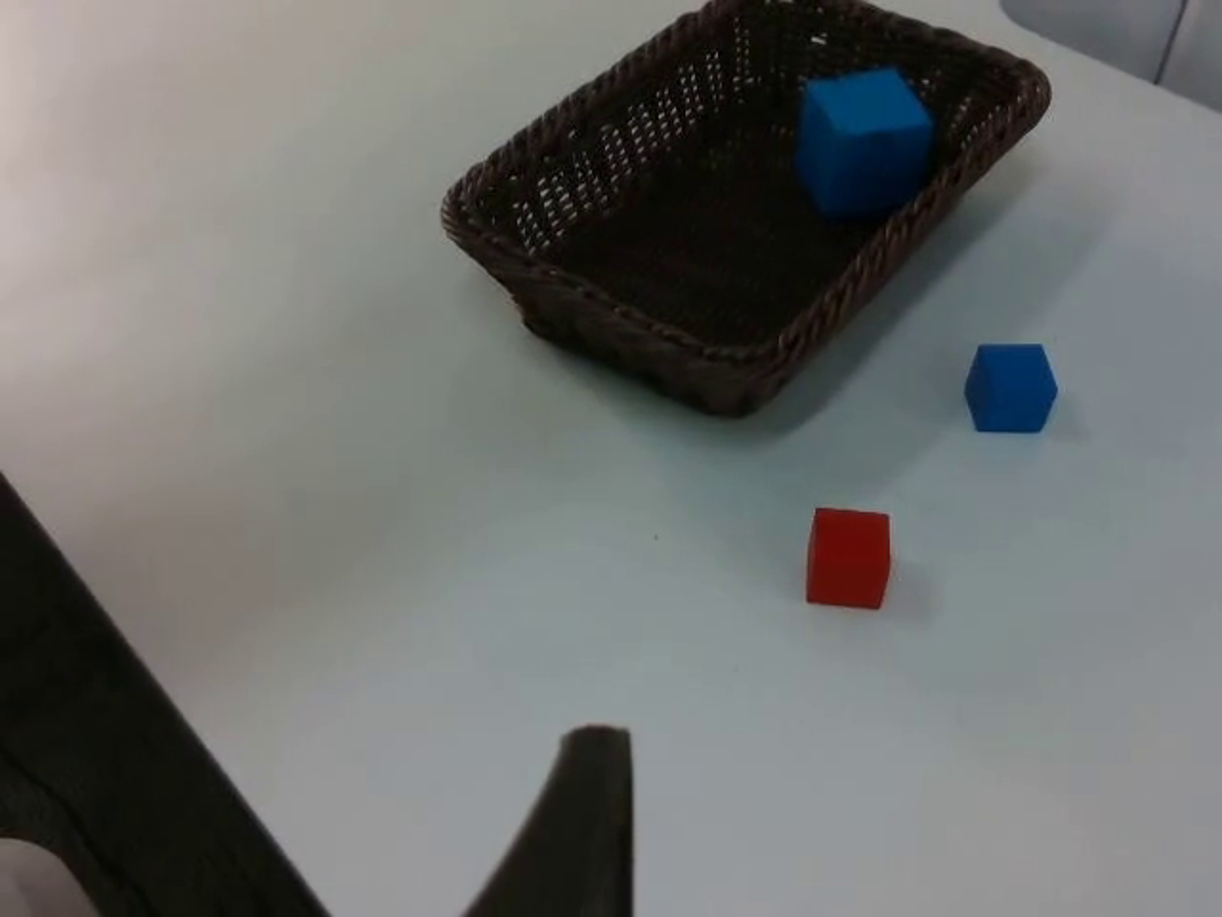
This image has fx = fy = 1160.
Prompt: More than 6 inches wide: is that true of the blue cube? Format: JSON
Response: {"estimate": false}

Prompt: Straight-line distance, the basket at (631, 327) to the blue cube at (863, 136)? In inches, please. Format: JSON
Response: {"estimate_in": 7.2}

